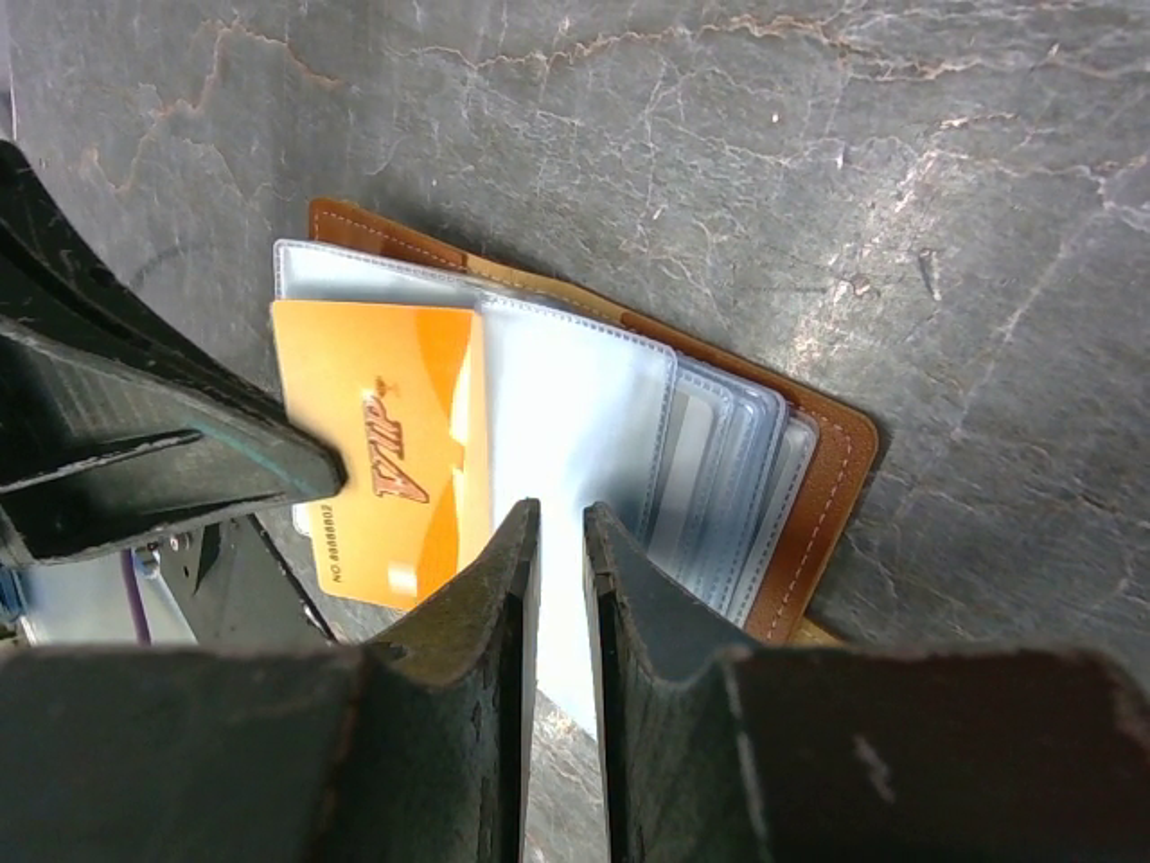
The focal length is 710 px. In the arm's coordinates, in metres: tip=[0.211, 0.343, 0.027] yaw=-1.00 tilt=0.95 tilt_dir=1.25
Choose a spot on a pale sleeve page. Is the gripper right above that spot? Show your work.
Pale sleeve page: at (559, 511)
Where the gripper would land: (616, 497)
Offset right in the picture ≈ -0.008 m
Offset up in the picture ≈ -0.002 m
Picture right, in the arm's axes = (cos(yaw), sin(yaw)) = (cos(-1.00), sin(-1.00)) = (0.540, -0.841)
Picture up, in the arm's axes = (-sin(yaw), cos(yaw)) = (0.841, 0.540)
Move = offset right × picture right + offset up × picture up = -0.008 × (0.540, -0.841) + (-0.002) × (0.841, 0.540) = (-0.006, 0.006) m
New position = tip + move = (0.211, 0.343) + (-0.006, 0.006) = (0.205, 0.349) m
Length of the move = √((-0.006)² + 0.006²) = 0.008 m
Lined up (within 0.02 m)? 0.008 < 0.02, so yes
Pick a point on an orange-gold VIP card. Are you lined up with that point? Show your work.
Orange-gold VIP card: at (385, 450)
Where the gripper would land: (616, 497)
Offset right in the picture ≈ -0.055 m
Offset up in the picture ≈ 0.008 m
Picture right, in the arm's axes = (cos(yaw), sin(yaw)) = (cos(-1.00), sin(-1.00)) = (0.540, -0.841)
Picture up, in the arm's axes = (-sin(yaw), cos(yaw)) = (0.841, 0.540)
Move = offset right × picture right + offset up × picture up = -0.055 × (0.540, -0.841) + 0.008 × (0.841, 0.540) = (-0.023, 0.051) m
New position = tip + move = (0.211, 0.343) + (-0.023, 0.051) = (0.188, 0.394) m
Length of the move = √((-0.023)² + 0.051²) = 0.056 m
Lined up (within 0.02 m)? 0.056 ≥ 0.02, so no
